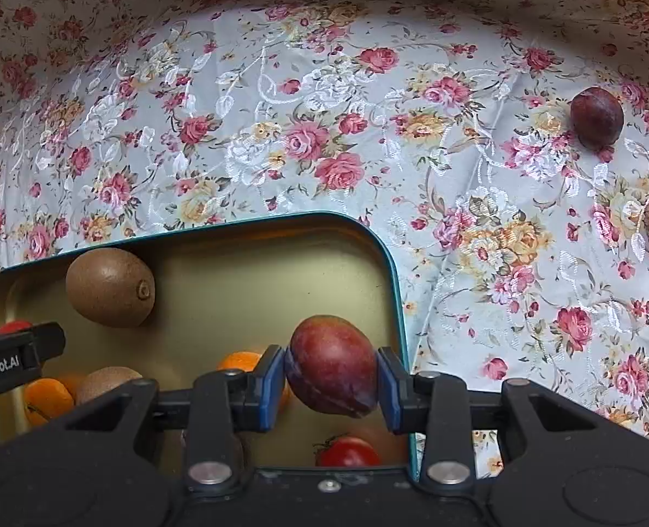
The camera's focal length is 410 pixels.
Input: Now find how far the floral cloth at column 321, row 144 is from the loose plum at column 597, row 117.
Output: It comes to 7.1 inches.
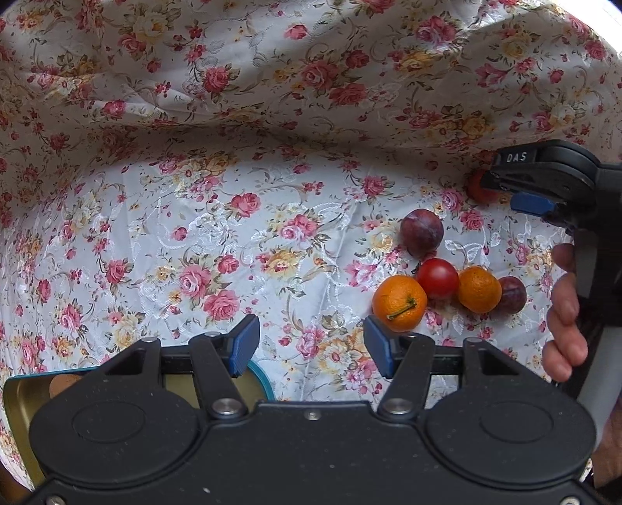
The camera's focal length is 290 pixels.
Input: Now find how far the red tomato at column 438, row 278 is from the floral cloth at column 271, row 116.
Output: It comes to 8.0 inches.
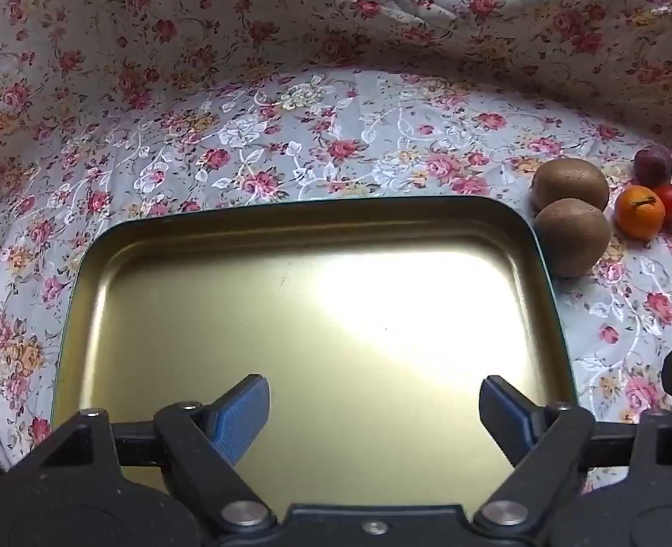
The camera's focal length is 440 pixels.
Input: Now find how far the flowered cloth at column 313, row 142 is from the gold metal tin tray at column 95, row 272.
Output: It comes to 8.1 inches.
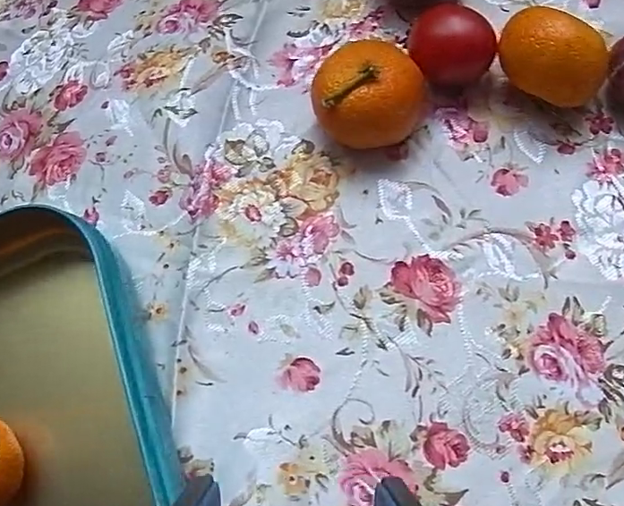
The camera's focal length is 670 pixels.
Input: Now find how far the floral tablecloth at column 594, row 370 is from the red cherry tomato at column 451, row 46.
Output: It comes to 5.3 inches.
